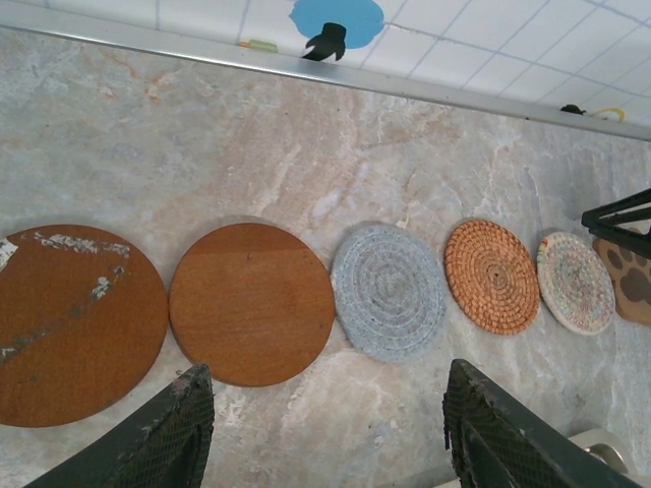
Prompt: Would the scratched coaster at (84, 299) need to be nudged right or left to be horizontally centred in the image?
Response: Right.

Prompt: is the brown coaster at (251, 300) on the right of the claw? True or false?
Response: False.

